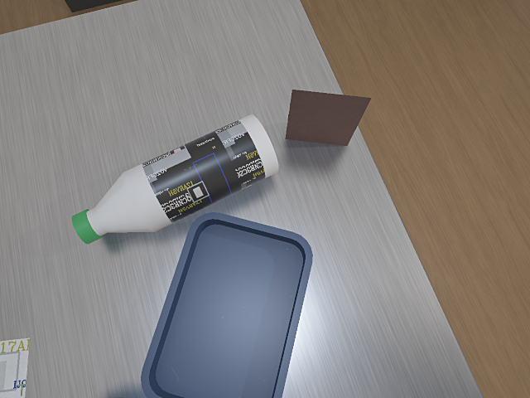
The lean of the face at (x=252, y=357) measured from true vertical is 90 degrees.
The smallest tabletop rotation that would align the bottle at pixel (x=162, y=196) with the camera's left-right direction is 28 degrees.
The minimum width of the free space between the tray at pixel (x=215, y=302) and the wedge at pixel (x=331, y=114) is 11 centimetres.
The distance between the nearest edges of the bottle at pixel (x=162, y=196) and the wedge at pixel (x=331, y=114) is 3 centimetres.
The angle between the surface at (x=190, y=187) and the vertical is 52 degrees.
